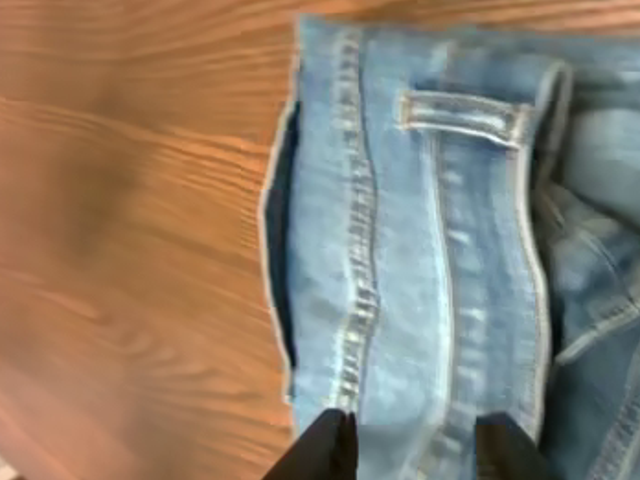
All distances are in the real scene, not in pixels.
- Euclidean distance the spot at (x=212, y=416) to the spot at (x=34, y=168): 0.276 m
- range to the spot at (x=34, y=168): 0.554 m
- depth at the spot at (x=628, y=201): 0.205 m
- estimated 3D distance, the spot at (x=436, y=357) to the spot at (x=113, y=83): 0.328 m
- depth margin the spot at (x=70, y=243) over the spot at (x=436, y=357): 0.311 m
